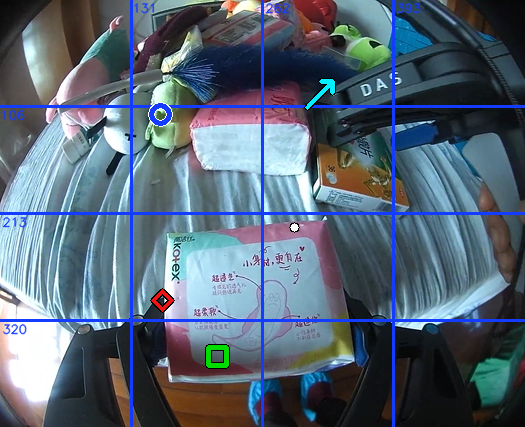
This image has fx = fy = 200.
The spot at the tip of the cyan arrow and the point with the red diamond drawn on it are 12.1 inches apart.
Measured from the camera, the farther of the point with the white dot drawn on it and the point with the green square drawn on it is the point with the white dot drawn on it.
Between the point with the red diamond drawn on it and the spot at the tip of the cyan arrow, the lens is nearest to the point with the red diamond drawn on it.
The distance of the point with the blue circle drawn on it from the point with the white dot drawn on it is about 5.4 inches.
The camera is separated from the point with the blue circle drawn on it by 5.2 inches.
